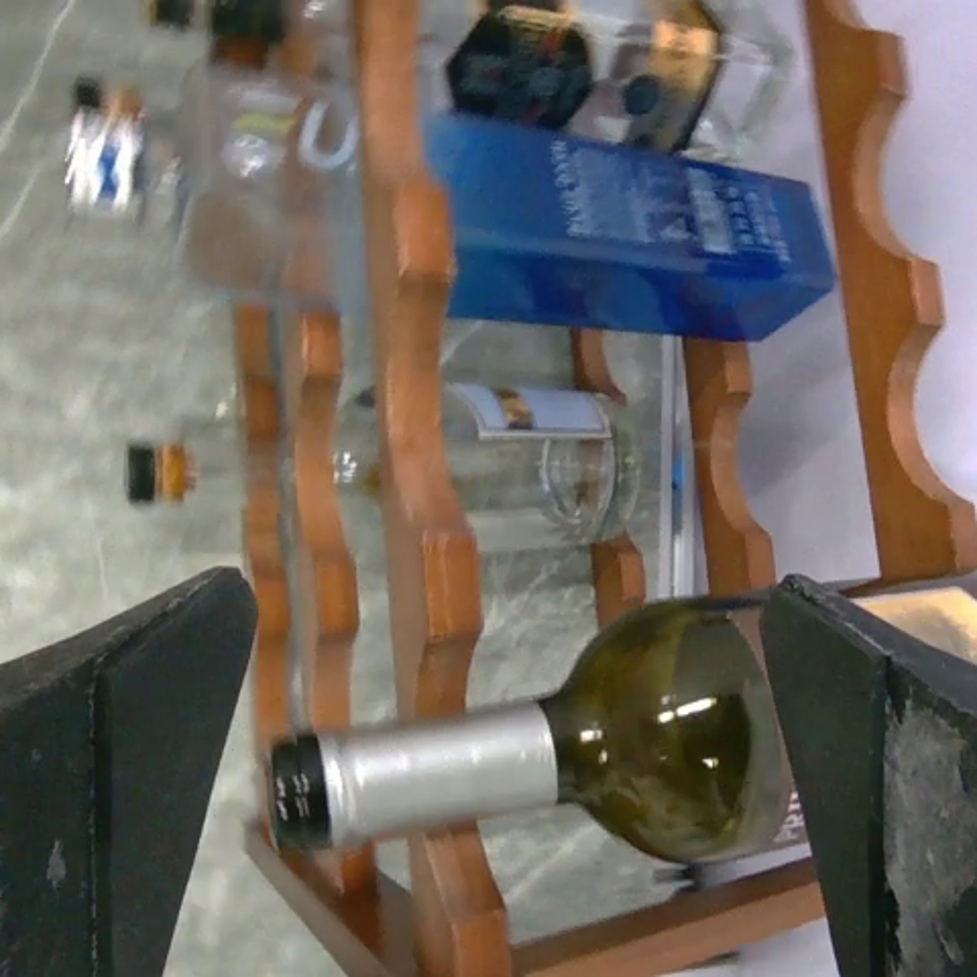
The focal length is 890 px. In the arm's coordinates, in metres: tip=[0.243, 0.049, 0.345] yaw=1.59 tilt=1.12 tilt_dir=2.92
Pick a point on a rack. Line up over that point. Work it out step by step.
Rack: at (450, 916)
Spot straight below the gripper: (233, 637)
Gap right in the picture ≈ 0.022 m
Gap up in the picture ≈ -0.073 m
Picture right, in the arm's axes = (cos(yaw), sin(yaw)) = (cos(1.59), sin(1.59)) = (-0.019, 1.000)
Picture up, in the arm's axes = (-sin(yaw), cos(yaw)) = (-1.000, -0.019)
Move = gap right × picture right + gap up × picture up = 0.022 × (-0.019, 1.000) + (-0.073) × (-1.000, -0.019) = (0.073, 0.023) m
Goal = tip + move = (0.243, 0.049) + (0.073, 0.023) = (0.316, 0.072) m
Length of the move = √(0.073² + 0.023²) = 0.077 m
Lined up already (within 0.02 m)? 0.077 ≥ 0.02, so no
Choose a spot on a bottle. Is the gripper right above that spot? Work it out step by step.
Bottle: at (648, 743)
Spot straight below the gripper: (233, 637)
Gap right in the picture ≈ 0.066 m
Gap up in the picture ≈ -0.032 m
Picture right, in the arm's axes = (cos(yaw), sin(yaw)) = (cos(1.59), sin(1.59)) = (-0.019, 1.000)
Picture up, in the arm's axes = (-sin(yaw), cos(yaw)) = (-1.000, -0.019)
Move = gap right × picture right + gap up × picture up = 0.066 × (-0.019, 1.000) + (-0.032) × (-1.000, -0.019) = (0.031, 0.067) m
Goal = tip + move = (0.243, 0.049) + (0.031, 0.067) = (0.274, 0.116) m
Length of the move = √(0.031² + 0.067²) = 0.074 m
Lined up (within 0.02 m)? 0.074 ≥ 0.02, so no
